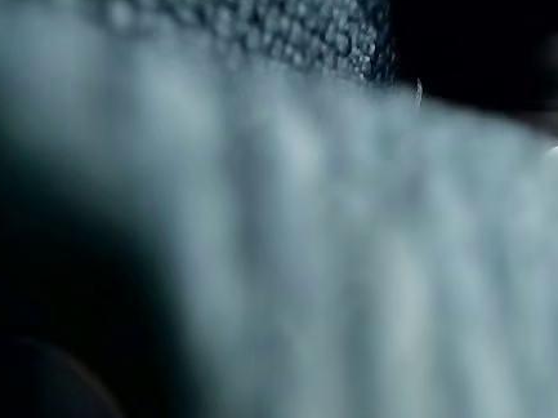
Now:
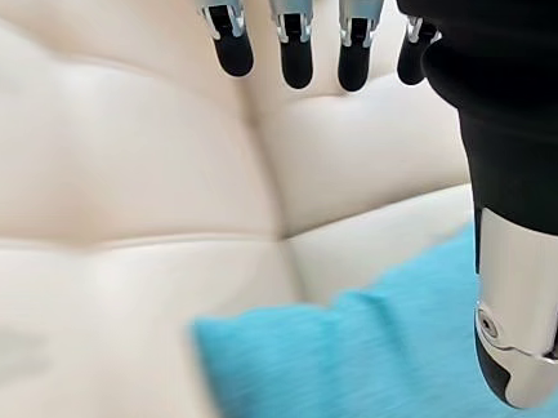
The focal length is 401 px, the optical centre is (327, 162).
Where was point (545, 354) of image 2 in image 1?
moved
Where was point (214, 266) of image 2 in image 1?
out of view
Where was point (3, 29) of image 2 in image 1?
out of view
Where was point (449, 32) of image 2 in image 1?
on the gripper
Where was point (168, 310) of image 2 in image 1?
out of view
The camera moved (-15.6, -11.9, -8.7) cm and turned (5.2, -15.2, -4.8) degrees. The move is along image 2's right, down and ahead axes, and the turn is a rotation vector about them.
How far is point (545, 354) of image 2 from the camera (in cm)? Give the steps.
Match in image 1: it moved, so can't triangulate
Estimated depth ≈ 9.1 cm
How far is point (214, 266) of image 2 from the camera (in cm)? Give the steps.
Match in image 1: out of view, so can't triangulate
Estimated depth ≈ 41.3 cm
